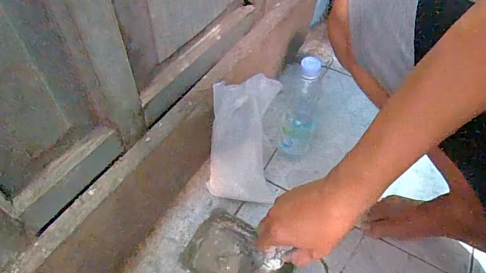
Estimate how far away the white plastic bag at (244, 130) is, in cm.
55.1
